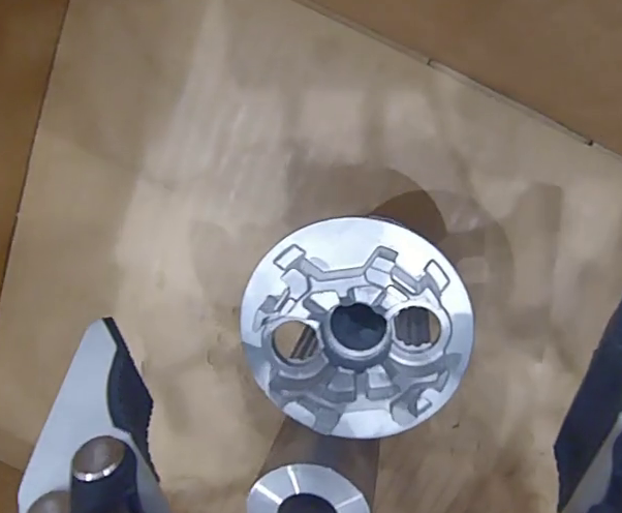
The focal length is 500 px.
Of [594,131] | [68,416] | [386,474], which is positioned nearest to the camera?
[68,416]

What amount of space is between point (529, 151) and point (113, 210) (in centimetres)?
14.8

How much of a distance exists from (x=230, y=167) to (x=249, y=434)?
0.345 feet

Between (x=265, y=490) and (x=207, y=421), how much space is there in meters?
0.064

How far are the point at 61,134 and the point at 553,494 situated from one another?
229mm

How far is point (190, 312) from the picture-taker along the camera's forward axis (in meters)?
0.197

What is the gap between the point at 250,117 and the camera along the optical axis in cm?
17.4

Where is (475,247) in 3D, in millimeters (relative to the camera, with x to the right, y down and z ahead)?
(56, -1, 168)

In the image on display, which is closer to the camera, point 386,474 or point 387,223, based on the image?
point 387,223

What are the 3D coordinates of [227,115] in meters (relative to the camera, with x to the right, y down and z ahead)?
(-0.029, -0.046, 0.175)

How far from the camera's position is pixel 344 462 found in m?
0.148

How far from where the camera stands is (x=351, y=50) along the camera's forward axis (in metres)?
0.161

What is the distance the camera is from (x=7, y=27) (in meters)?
0.158

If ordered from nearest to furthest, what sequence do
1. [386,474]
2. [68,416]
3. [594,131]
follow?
[68,416] → [594,131] → [386,474]

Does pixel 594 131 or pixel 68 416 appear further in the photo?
pixel 594 131

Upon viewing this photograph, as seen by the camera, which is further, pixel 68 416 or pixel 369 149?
pixel 369 149

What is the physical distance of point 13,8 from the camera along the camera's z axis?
6.22 inches

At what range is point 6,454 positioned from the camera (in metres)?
0.230

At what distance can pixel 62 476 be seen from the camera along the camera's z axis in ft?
0.294

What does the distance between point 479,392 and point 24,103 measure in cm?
18.8

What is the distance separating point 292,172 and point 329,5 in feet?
0.178

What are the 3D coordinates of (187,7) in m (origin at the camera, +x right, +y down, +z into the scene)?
(-0.041, -0.079, 0.169)

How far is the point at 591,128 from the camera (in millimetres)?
137
